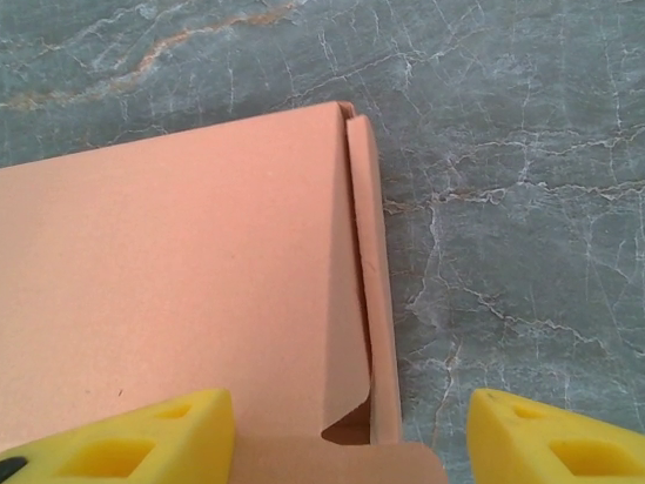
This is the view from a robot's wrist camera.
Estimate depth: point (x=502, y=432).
7.3 cm from the camera.
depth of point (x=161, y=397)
It's roughly 11.7 cm from the lens.
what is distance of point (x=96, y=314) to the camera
13.7 cm.
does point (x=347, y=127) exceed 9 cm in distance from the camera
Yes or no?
yes
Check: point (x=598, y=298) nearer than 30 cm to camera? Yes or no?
yes
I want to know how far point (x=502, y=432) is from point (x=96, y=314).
11.4 cm or so.
